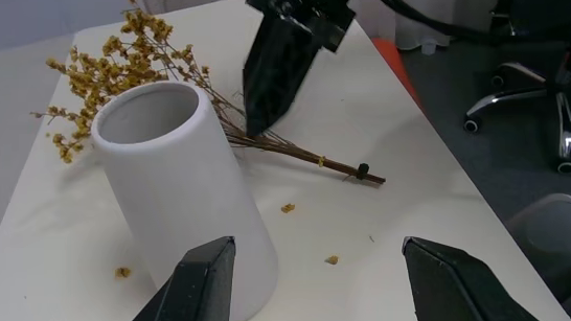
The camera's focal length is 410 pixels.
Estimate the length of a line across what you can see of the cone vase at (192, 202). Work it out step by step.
Physical size: about 6.0 cm
Edges: (131, 230), (244, 180)
Size in the image = sqrt((244 - 131)^2 + (230 - 180)^2) = 124 px
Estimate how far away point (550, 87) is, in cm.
134.9
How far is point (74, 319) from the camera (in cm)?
26.8
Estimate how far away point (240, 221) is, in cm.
21.1
